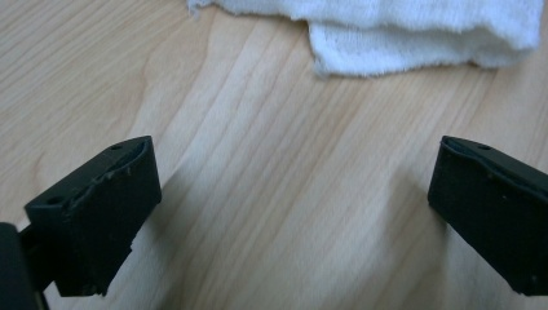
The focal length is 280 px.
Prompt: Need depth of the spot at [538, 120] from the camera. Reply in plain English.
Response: In camera coordinates, the spot at [538, 120] has a depth of 10.7 centimeters.

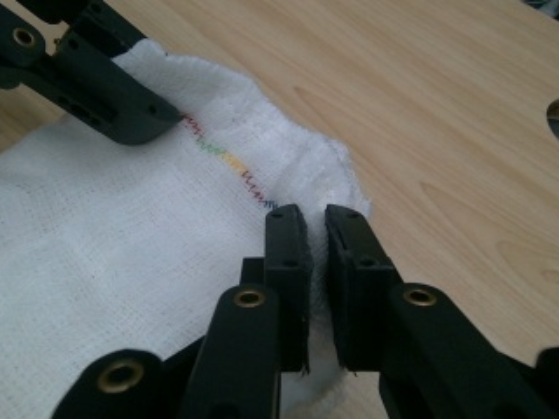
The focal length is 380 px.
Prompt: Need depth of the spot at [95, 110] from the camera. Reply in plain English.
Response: In camera coordinates, the spot at [95, 110] has a depth of 10.1 centimeters.

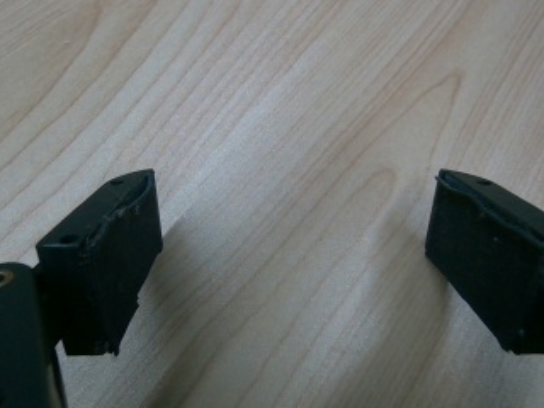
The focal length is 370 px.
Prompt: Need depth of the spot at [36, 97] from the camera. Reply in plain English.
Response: In camera coordinates, the spot at [36, 97] has a depth of 12.4 centimeters.

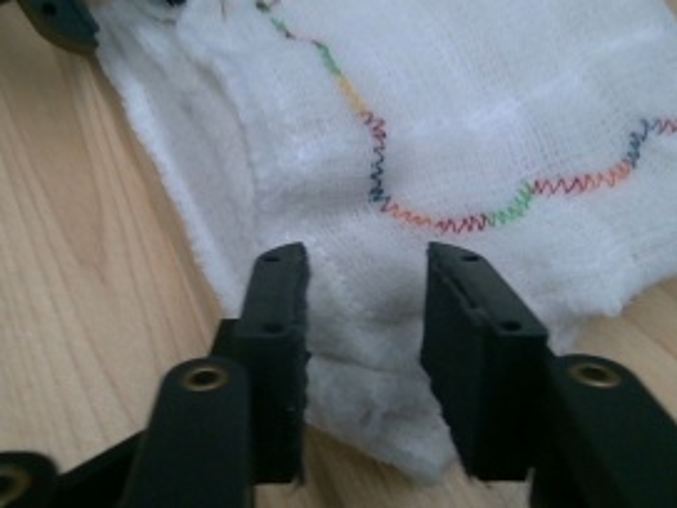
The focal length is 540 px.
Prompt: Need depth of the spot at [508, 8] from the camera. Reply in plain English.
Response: In camera coordinates, the spot at [508, 8] has a depth of 13.6 centimeters.

